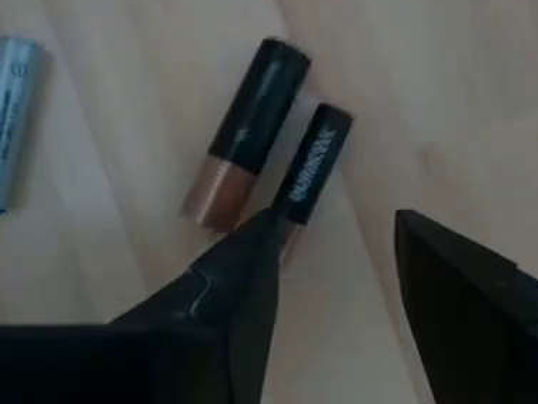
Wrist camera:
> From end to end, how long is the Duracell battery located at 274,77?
~48 mm.
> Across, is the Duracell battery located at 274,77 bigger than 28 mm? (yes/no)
No.
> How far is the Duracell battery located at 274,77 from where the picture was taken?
~110 mm.
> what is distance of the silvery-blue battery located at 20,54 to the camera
~111 mm.
